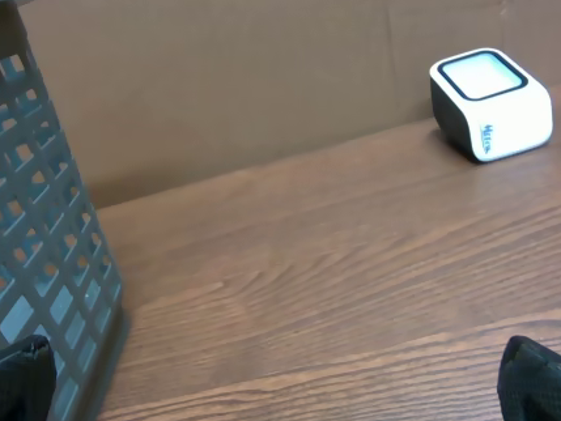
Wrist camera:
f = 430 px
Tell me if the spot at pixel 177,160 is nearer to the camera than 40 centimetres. no
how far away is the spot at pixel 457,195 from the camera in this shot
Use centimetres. The spot at pixel 457,195 lies at roughly 43.2 centimetres from the camera.
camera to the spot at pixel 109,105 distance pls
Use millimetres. Measured from the camera, the spot at pixel 109,105 is 598 millimetres away.
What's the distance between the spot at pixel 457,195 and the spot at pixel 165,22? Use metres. distance from the spot at pixel 457,195 to the spot at pixel 165,22 is roughly 0.417 metres
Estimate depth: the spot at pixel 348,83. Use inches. From where the picture was taken, the spot at pixel 348,83 is about 23.3 inches away.
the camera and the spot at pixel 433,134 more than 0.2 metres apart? yes
